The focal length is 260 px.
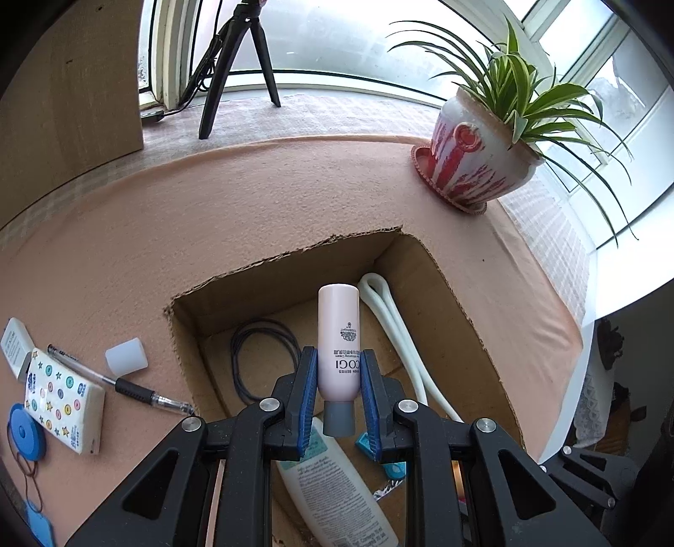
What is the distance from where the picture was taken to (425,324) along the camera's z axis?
0.18m

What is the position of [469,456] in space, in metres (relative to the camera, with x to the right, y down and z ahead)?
(0.041, 0.055, 0.061)

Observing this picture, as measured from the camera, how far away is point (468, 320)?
160 mm

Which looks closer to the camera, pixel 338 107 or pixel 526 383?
pixel 526 383

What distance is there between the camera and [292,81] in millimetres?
340

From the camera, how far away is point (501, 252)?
32.4 centimetres

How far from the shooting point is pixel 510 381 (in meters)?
0.23

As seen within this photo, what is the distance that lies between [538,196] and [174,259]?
2.814 ft

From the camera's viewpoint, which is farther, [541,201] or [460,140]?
[541,201]

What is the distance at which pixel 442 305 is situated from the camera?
172 mm

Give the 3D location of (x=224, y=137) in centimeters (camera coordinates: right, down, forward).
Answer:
(-13.5, -17.4, 25.0)

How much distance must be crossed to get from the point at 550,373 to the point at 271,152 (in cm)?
46.9

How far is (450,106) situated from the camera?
0.836 ft

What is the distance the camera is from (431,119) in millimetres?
475

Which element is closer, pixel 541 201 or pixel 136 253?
pixel 136 253

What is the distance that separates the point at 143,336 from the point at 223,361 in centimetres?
6.5

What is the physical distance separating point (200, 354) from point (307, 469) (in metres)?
0.10

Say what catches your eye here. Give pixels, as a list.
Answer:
- open cardboard box (459,303)
